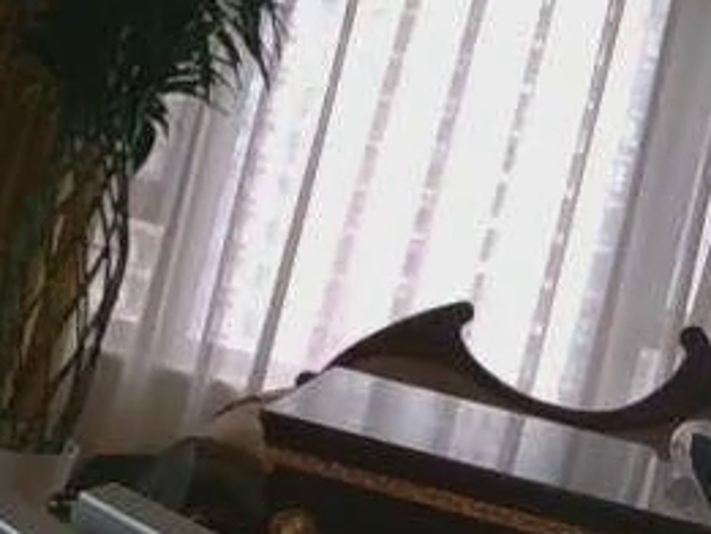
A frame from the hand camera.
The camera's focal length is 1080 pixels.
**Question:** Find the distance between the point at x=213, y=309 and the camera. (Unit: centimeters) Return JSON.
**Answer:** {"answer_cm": 320.1}

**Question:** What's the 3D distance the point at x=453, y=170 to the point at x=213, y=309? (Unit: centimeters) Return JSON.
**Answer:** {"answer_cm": 81.4}

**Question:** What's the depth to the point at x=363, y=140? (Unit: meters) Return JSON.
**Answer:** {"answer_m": 3.162}

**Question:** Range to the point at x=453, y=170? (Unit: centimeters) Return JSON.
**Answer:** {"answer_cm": 313.6}

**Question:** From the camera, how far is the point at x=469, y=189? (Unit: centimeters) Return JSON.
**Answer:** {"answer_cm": 313.2}

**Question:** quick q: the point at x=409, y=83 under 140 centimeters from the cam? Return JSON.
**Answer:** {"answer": false}

